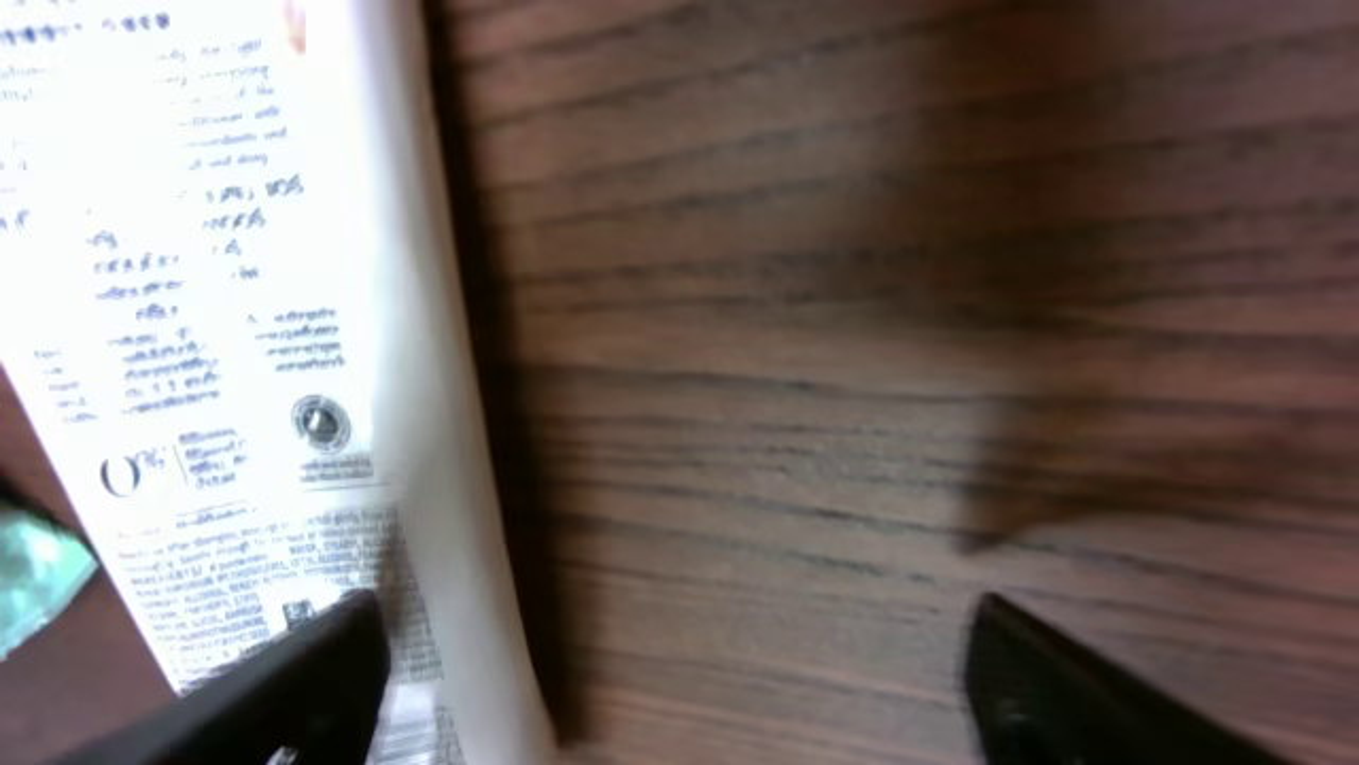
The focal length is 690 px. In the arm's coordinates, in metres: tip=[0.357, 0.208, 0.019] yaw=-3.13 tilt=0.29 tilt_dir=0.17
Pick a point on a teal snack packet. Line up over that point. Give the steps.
Teal snack packet: at (49, 564)
Spot straight below the gripper: (717, 514)
Error right in the image: about -0.187 m
Error up in the image: about -0.057 m
Image right, in the arm's axes = (cos(yaw), sin(yaw)) = (cos(-3.13), sin(-3.13)) = (-1.000, -0.012)
Image up, in the arm's axes = (-sin(yaw), cos(yaw)) = (0.012, -1.000)
Move = error right * image right + error up * image up = -0.187 * (-1.000, -0.012) + (-0.057) * (0.012, -1.000) = (0.186, 0.059) m
Target = tip + move = (0.357, 0.208) + (0.186, 0.059) = (0.543, 0.267) m
Length of the move = sqrt(0.186^2 + 0.059^2) = 0.195 m
Lined up before moving (within 0.02 m)? 0.195 >= 0.02, so no
